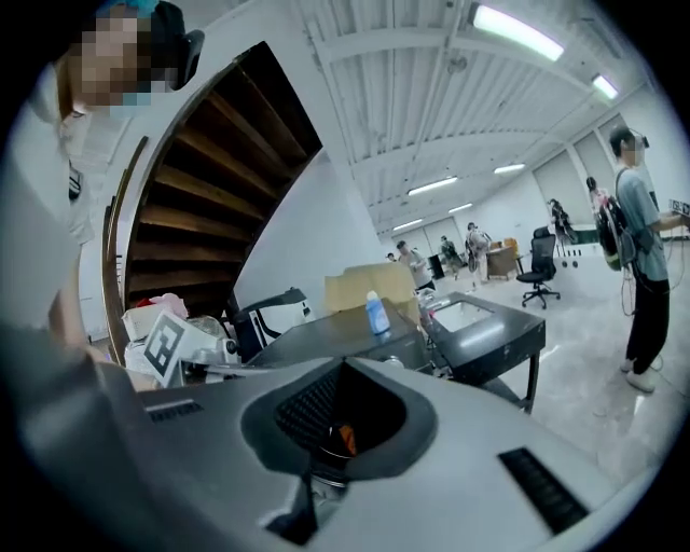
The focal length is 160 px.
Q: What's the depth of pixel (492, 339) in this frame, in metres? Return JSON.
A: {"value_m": 0.54}
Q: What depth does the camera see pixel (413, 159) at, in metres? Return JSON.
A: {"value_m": 2.09}
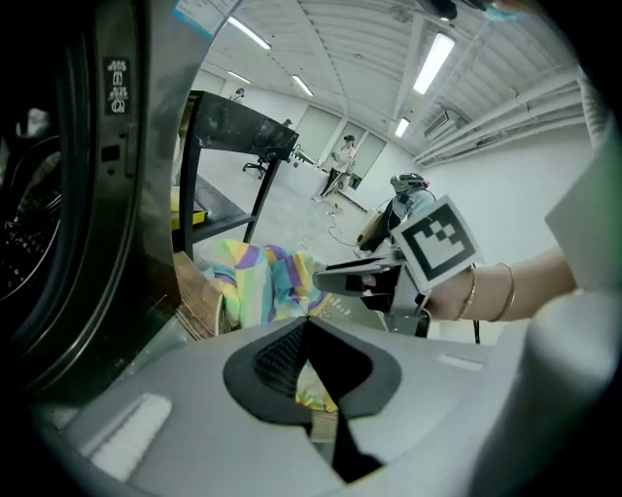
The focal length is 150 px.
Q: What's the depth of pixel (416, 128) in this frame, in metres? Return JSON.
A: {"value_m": 2.49}
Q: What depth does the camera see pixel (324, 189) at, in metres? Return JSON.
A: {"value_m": 3.21}
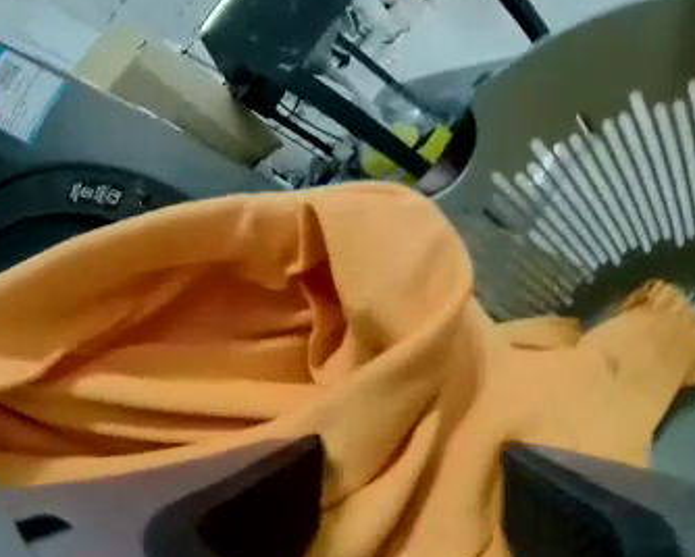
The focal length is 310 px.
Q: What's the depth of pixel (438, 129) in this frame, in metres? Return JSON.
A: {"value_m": 0.64}
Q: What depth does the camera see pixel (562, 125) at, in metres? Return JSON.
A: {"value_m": 0.18}
